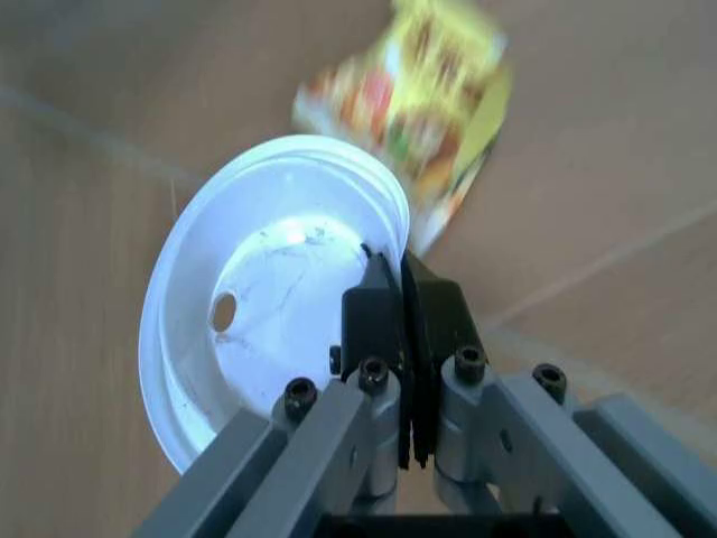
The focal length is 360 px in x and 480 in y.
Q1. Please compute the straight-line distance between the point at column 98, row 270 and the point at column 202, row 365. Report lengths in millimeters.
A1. Approximately 114 millimeters.

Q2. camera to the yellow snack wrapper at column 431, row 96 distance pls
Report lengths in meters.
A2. Estimated at 0.226 meters.

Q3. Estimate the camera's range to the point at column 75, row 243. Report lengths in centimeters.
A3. About 23.3 centimeters.

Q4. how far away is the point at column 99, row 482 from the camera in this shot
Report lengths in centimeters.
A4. 18.4 centimeters from the camera.

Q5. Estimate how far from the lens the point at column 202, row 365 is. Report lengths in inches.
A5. Looks like 6.4 inches.

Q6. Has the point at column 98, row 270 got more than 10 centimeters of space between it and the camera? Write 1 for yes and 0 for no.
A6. 1

